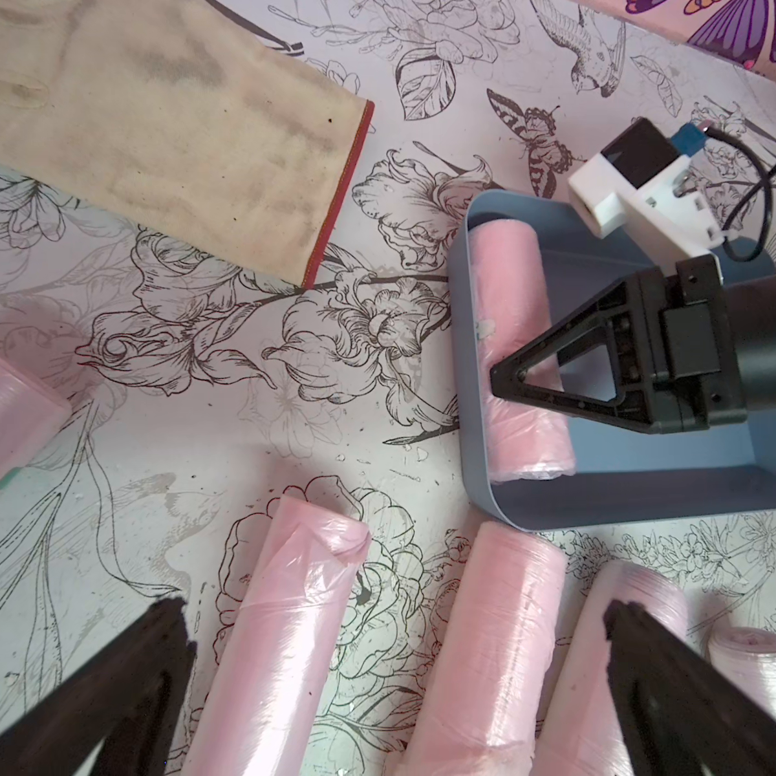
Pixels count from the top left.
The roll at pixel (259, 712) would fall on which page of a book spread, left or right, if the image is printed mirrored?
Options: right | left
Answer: right
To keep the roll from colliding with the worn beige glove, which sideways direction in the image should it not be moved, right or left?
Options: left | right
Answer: left
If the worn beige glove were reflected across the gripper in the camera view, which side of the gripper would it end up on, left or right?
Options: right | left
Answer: right
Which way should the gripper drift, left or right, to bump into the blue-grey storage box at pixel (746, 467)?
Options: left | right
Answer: right
